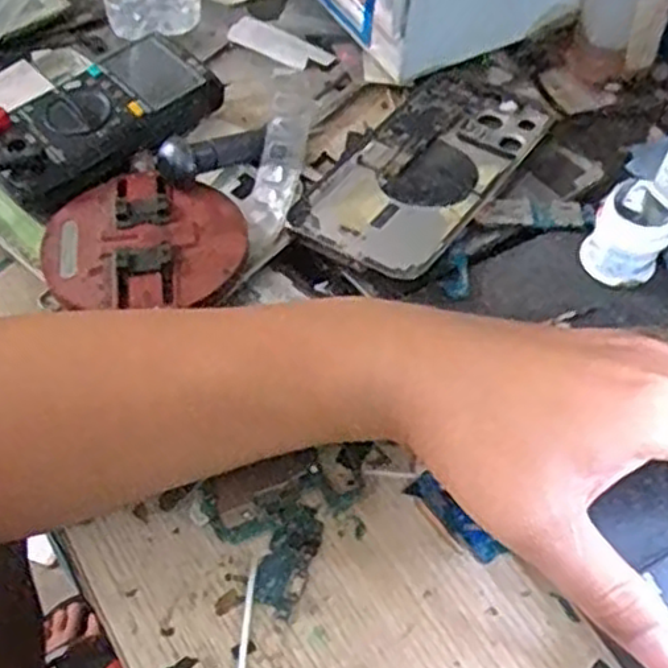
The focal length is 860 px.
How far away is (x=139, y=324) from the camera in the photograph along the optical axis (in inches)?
13.42

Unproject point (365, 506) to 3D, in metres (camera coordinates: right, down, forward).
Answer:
(0.013, 0.073, 0.367)

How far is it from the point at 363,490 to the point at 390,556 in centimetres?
3.1

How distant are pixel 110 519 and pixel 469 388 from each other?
159mm

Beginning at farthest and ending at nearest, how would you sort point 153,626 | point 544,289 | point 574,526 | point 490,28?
point 490,28 → point 544,289 → point 153,626 → point 574,526

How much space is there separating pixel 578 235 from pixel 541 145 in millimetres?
61

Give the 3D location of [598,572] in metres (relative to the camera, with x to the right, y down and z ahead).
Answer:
(0.088, 0.080, 0.294)

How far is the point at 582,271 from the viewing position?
0.419m

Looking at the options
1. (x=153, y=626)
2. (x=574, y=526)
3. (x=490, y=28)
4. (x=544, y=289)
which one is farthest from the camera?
(x=490, y=28)

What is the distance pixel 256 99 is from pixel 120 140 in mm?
111

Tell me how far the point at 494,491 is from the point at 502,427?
0.023 metres

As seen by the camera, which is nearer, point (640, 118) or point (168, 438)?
point (168, 438)

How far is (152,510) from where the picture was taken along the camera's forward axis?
358 mm

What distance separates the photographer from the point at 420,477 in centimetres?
37.4

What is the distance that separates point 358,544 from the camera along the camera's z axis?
356mm

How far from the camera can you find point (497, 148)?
1.526 ft

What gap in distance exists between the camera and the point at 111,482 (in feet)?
1.071

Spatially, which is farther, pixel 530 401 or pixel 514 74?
pixel 514 74

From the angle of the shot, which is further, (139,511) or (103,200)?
(103,200)

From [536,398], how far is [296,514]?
0.374 ft

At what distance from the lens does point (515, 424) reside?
0.304 metres

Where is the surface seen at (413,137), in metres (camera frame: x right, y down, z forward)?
(0.042, -0.104, 0.462)

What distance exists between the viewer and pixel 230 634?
1.084ft
